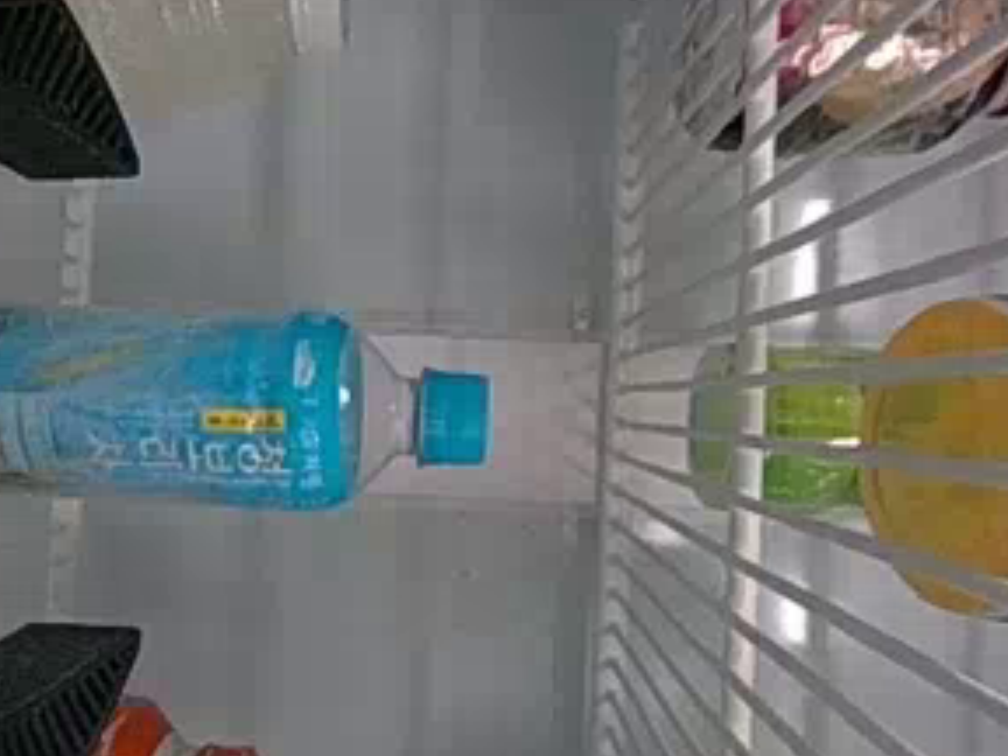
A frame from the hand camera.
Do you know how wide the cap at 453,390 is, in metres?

0.021 metres

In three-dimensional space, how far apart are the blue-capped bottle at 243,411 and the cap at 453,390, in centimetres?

6.5 centimetres

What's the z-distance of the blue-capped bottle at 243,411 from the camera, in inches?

8.6 inches

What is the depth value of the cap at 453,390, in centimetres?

24.0 centimetres

